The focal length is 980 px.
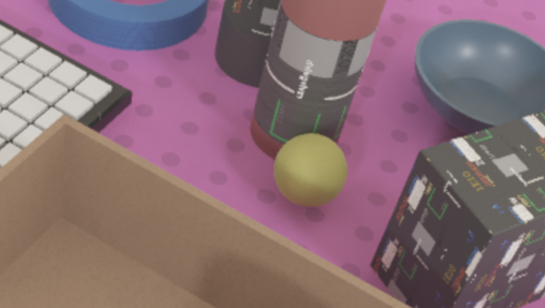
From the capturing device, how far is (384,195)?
23.63 inches

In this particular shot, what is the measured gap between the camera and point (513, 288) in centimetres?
52.8

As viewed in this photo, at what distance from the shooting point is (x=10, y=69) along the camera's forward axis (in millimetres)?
594

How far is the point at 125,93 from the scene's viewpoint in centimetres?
59.9

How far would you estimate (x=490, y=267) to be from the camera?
1.600 feet
